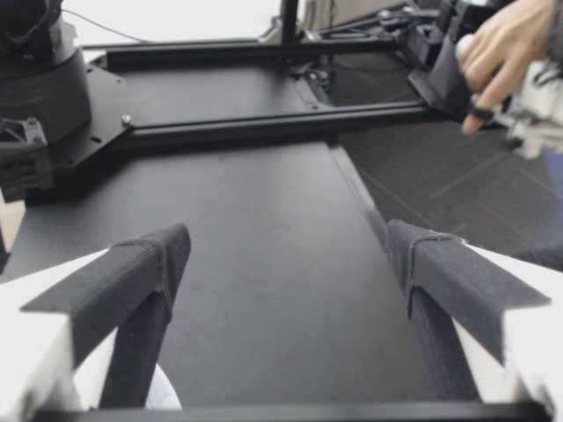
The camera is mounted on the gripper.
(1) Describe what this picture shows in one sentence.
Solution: Two gripper fingers reach over a mostly bare dark work surface with black rails across it, a round dark machine base at the upper left, a person's hand at the upper right, and part of a white rounded object at the lower left.
(2) Camera-to-surface at [418, 167] range?
Solution: About 1744 mm
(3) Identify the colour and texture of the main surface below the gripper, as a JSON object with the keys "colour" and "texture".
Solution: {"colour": "black", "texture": "smooth"}
(4) Which of these two is further from the camera: the surface at [408, 136], the surface at [173, 333]?
Solution: The surface at [408, 136]
(5) Depth to the black metal frame rail at [263, 122], please.
Solution: About 597 mm
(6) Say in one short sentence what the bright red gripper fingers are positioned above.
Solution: The gripper fingers are dark grey and white, not bright red, and they are above a dark flat surface.
